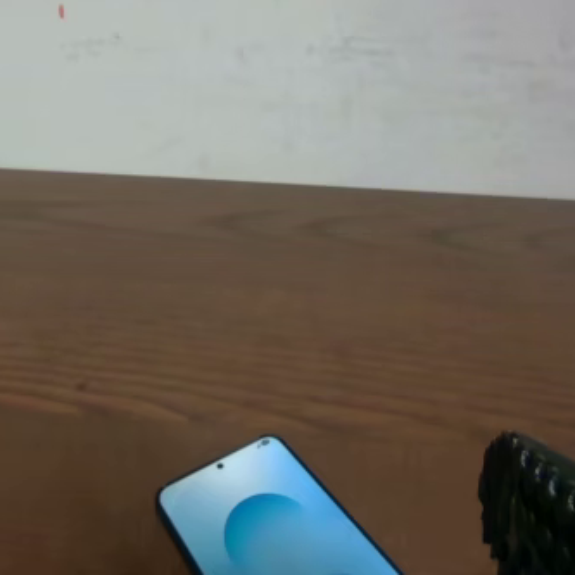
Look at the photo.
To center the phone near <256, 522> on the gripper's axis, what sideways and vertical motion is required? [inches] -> 0.7 inches right, 5.8 inches down.
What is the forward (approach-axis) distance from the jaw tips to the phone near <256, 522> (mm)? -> 109 millimetres.
